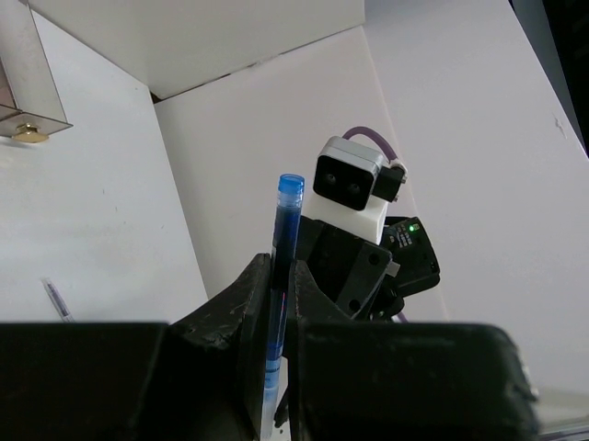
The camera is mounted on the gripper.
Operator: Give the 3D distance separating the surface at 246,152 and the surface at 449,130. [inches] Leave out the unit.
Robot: 19.4
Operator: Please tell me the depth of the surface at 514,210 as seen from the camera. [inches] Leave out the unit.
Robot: 31.5
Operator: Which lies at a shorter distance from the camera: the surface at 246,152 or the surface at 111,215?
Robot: surface at 111,215
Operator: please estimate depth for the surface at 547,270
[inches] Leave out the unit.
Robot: 31.0
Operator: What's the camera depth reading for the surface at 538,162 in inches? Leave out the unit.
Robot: 31.0
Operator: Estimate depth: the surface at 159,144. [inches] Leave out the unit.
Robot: 34.5
